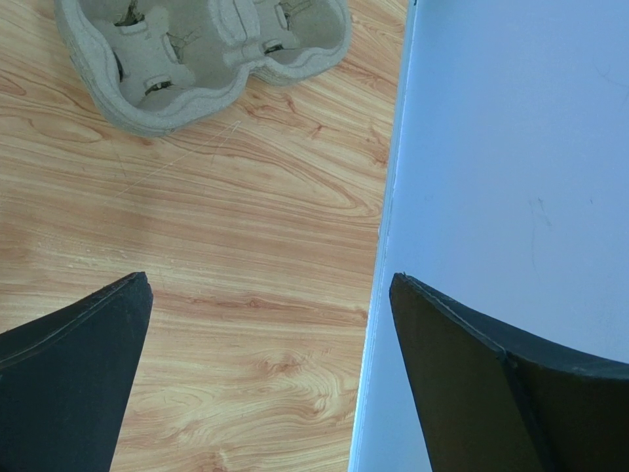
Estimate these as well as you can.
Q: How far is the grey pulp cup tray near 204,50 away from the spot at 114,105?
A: Roughly 85 mm.
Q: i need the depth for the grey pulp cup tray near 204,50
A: Roughly 281 mm.
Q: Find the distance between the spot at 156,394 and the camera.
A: Roughly 310 mm.
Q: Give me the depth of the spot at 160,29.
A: Roughly 282 mm.
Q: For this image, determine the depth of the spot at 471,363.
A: Roughly 94 mm.
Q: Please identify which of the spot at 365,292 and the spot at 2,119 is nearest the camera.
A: The spot at 2,119.
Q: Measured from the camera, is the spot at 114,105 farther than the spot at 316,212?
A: No.
